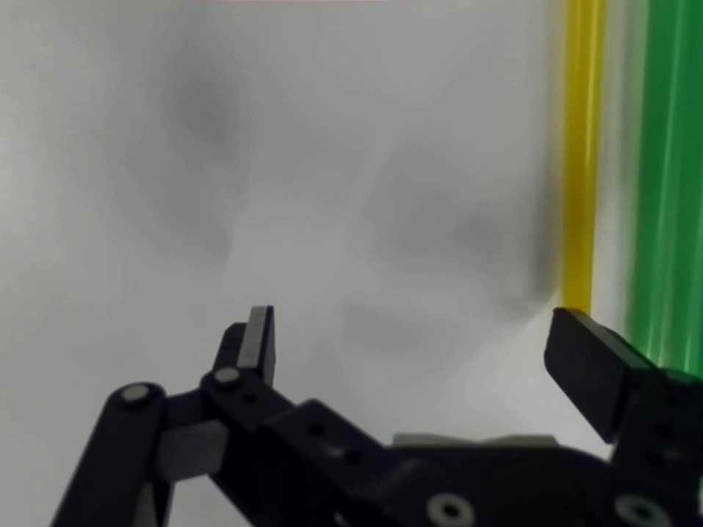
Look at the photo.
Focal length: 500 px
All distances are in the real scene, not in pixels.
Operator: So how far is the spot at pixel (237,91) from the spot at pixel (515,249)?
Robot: 3.7in
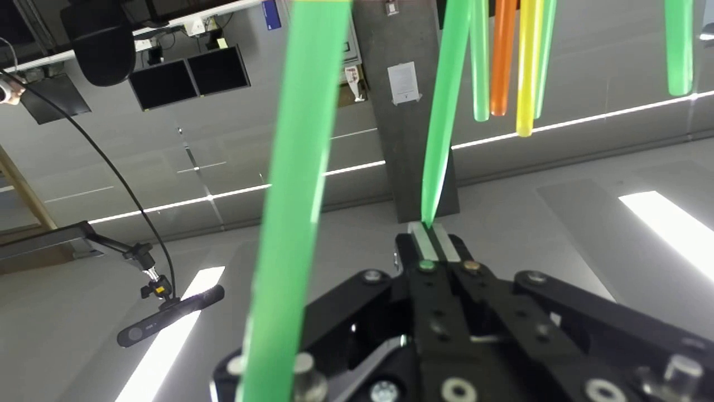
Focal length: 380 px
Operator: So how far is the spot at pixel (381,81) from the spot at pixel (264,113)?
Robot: 48.2in
